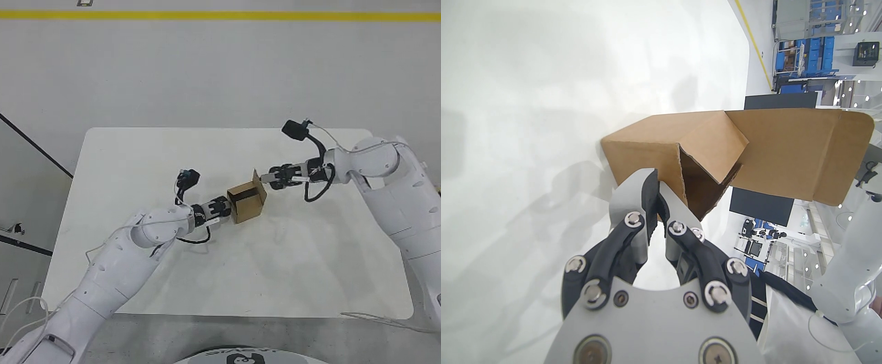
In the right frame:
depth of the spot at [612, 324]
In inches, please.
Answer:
2.0 inches.
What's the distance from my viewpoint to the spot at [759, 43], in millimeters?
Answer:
3088 millimeters.
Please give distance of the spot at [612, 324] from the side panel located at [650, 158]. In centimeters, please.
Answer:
9.6 centimeters.
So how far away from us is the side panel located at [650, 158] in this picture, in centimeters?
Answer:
12.1 centimeters.
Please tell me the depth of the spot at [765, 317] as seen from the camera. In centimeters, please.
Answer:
56.8 centimeters.
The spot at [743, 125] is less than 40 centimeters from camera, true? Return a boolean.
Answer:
True
